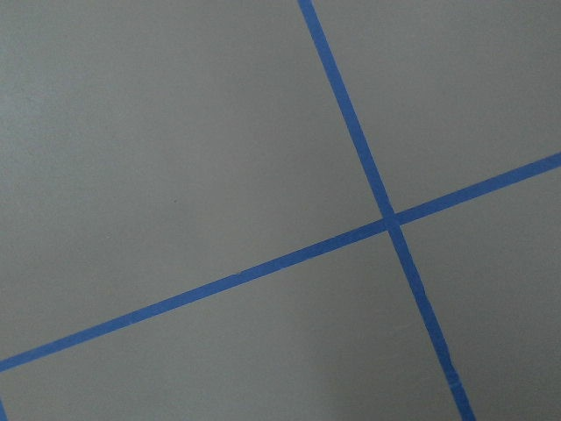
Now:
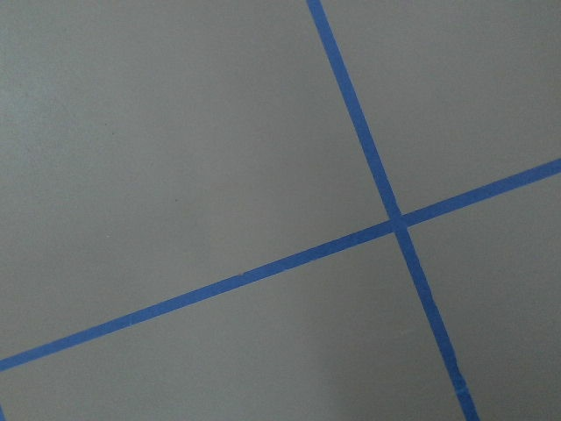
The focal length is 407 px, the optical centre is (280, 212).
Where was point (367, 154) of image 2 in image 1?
[360, 155]
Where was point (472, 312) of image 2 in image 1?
[464, 308]
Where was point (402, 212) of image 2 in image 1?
[395, 211]
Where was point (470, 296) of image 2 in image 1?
[462, 293]
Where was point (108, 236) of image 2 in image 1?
[108, 237]
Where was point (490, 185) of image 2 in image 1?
[480, 184]
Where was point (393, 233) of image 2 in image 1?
[386, 231]
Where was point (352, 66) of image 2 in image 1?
[345, 69]
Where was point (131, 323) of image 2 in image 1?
[130, 322]
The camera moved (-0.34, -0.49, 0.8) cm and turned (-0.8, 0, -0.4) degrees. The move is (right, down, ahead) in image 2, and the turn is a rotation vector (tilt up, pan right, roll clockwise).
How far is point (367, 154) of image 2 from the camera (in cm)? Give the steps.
In image 1: (360, 155)
Lens distortion: small
Corrected for the turn = (360, 155) rotated by (0.8, 0, 0.4) degrees = (361, 150)
Disparity in x = 361 - 367 = -6 px, too small to triangulate
Depth by eye ~ 32.2 cm
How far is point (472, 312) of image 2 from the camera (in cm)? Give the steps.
In image 1: (464, 308)
Lens distortion: small
Corrected for the turn = (464, 308) rotated by (0.8, 0, 0.4) degrees = (463, 303)
Disparity in x = 463 - 472 = -9 px, too small to triangulate
Depth by eye ~ 31.4 cm
